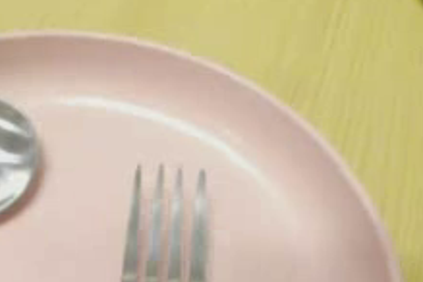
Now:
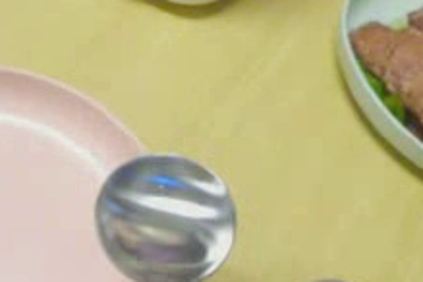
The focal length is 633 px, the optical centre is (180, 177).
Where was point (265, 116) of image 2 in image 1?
[374, 56]
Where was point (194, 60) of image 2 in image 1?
[262, 9]
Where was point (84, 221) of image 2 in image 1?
[222, 208]
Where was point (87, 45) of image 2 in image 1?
[133, 5]
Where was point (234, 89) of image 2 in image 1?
[327, 31]
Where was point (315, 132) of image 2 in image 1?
out of view
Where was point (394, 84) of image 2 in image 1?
out of view
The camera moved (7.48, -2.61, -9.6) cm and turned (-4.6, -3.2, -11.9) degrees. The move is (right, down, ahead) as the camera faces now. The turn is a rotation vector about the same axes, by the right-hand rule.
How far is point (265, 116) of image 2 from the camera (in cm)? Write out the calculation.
Same point in image 1: (374, 56)
Lens distortion: too large to triangulate
Depth ≈ 38.0 cm
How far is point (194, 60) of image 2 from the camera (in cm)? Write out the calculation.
Same point in image 1: (262, 9)
Lens distortion: too large to triangulate
Depth ≈ 39.5 cm
